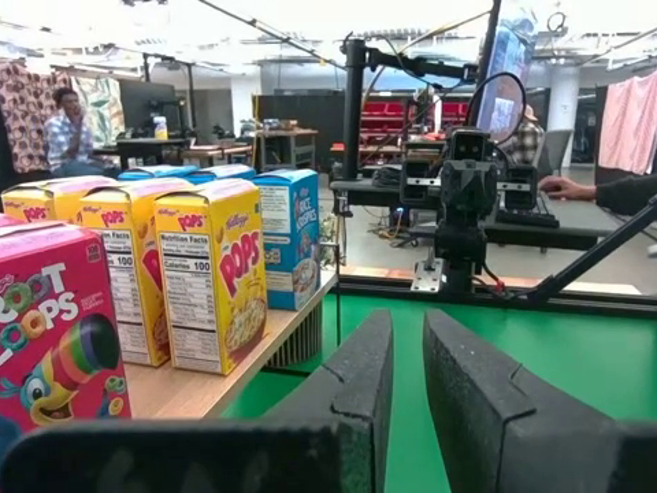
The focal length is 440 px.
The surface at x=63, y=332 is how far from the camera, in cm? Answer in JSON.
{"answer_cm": 19.6}
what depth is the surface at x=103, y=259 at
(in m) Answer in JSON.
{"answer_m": 0.214}
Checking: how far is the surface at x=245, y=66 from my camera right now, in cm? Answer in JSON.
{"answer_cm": 517.1}
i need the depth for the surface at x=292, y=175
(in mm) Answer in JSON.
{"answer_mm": 388}
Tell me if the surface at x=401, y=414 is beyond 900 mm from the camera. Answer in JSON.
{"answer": false}
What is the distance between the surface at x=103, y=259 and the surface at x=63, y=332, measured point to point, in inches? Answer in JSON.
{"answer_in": 1.4}
